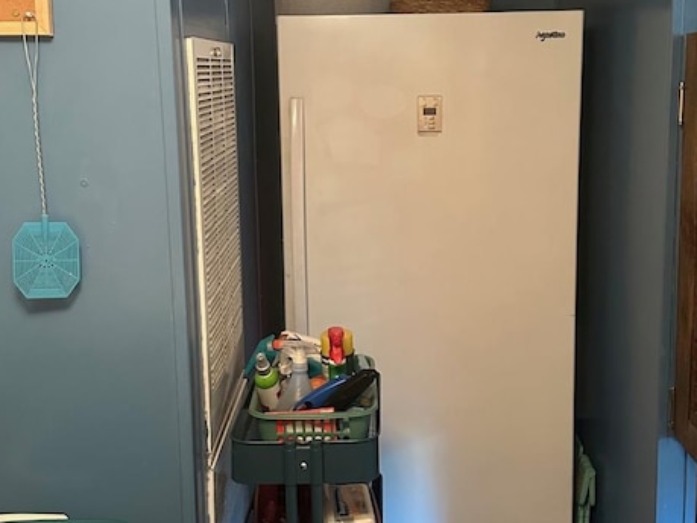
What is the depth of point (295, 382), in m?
1.872
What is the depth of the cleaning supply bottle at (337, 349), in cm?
199.8
